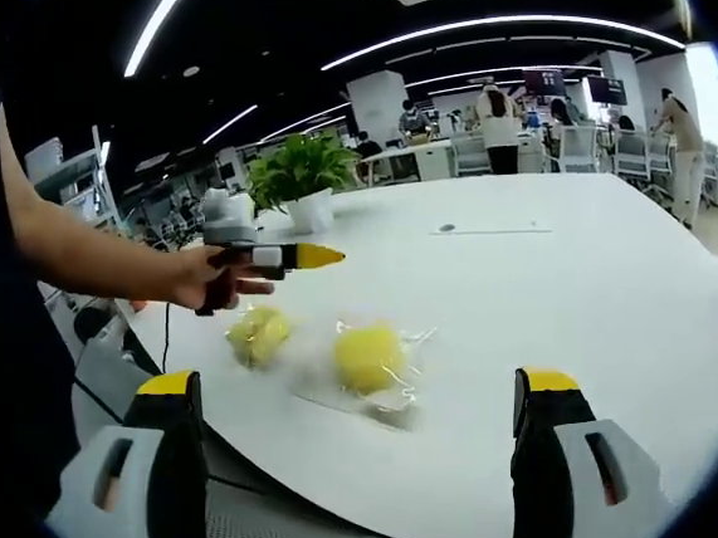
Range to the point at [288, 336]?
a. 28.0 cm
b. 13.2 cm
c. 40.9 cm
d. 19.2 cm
c. 40.9 cm
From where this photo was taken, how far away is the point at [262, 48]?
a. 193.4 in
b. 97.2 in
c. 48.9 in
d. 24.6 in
b. 97.2 in
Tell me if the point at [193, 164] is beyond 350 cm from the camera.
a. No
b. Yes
b. Yes
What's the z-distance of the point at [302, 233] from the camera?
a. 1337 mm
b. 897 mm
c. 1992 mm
b. 897 mm
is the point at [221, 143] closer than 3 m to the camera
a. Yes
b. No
b. No
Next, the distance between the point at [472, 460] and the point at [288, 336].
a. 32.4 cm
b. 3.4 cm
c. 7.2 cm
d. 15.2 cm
a. 32.4 cm
